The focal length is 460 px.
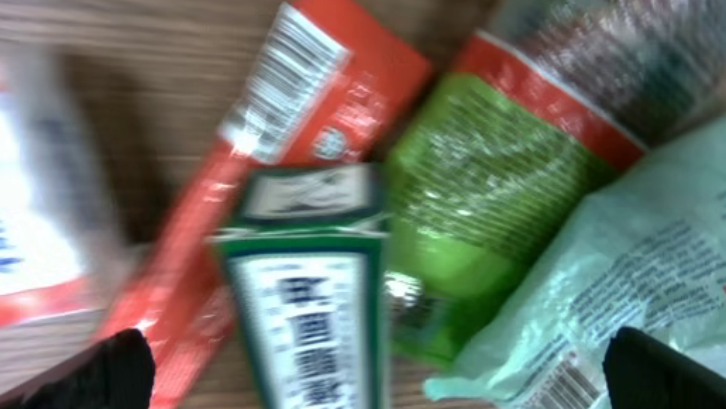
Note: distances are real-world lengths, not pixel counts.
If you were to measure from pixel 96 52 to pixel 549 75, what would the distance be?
0.329ft

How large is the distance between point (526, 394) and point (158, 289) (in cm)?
9.9

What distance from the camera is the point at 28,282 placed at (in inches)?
3.38

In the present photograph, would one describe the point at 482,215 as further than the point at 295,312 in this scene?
Yes

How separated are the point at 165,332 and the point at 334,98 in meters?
0.074

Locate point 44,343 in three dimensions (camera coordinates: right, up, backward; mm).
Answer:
(-84, -36, -124)

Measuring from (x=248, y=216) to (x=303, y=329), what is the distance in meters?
0.028

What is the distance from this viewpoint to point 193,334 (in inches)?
4.86

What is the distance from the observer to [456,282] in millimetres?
129

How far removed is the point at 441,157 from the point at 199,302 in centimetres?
7.2

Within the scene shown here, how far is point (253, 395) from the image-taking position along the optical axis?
0.477ft

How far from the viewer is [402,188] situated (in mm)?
111

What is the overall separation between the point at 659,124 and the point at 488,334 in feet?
0.232

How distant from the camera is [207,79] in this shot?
0.347 feet

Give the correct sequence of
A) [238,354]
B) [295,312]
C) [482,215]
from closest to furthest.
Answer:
[295,312]
[482,215]
[238,354]

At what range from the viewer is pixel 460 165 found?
4.36 inches

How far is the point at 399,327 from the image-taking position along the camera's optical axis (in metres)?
0.134

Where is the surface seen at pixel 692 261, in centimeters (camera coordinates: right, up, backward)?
(8.3, -1.4, -11.1)

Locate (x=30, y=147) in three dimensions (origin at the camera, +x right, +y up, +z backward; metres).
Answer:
(-0.056, 0.010, -0.079)

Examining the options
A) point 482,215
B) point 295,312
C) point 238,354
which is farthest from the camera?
point 238,354

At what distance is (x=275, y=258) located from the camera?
8.6 centimetres

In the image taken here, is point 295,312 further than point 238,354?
No

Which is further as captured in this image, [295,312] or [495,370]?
[495,370]
